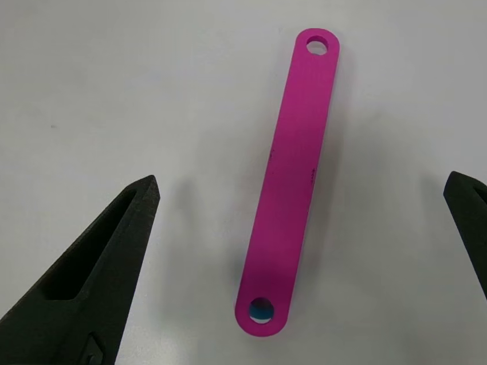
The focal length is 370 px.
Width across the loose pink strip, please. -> 2.0 cm
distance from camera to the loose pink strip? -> 15.0 cm
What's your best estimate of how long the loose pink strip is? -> 13.1 cm
